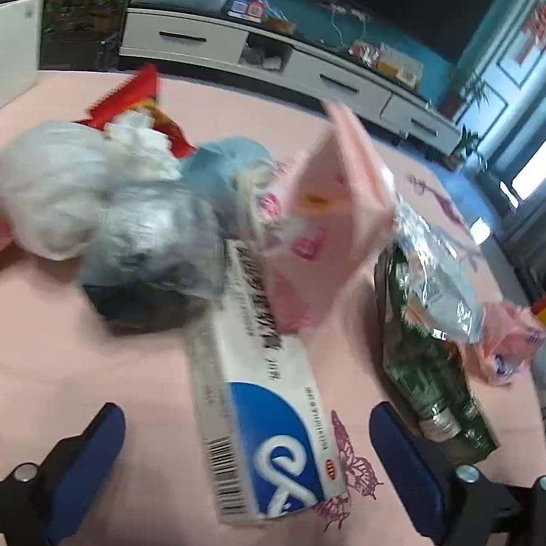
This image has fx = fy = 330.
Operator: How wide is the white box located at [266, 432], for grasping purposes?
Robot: Roughly 5.3 centimeters.
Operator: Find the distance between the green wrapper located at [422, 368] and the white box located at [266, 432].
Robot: Roughly 9.3 centimeters.
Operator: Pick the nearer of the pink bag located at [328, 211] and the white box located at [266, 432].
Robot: The pink bag.
